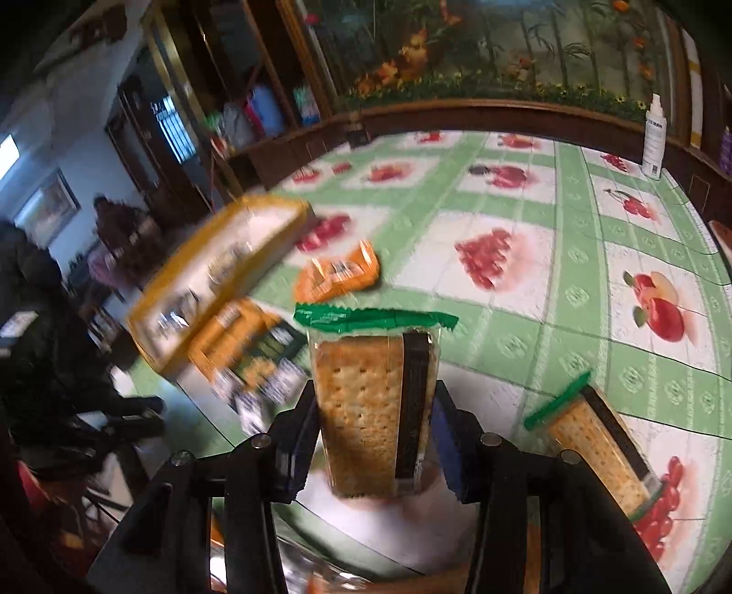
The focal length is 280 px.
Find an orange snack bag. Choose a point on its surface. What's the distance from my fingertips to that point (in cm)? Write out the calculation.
Where the fingertips would meet: at (375, 392), depth ≈ 12.9 cm
Orange snack bag: at (324, 279), depth ≈ 27.1 cm
Forward = object depth − fingertip depth = 27.1 − 12.9 = 14.2 cm
Right of the fingertips ≈ -4.9 cm
Down from the fingertips ≈ -7.1 cm
Distance = √(forward² + right² + down²) = √(14.2² + (-4.9)² + (-7.1)²) = 16.6 cm
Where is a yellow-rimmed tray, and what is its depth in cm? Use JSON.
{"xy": [270, 223], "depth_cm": 41.7}
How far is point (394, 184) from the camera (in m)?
0.404
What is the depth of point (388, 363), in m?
0.096
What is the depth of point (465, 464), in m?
0.067
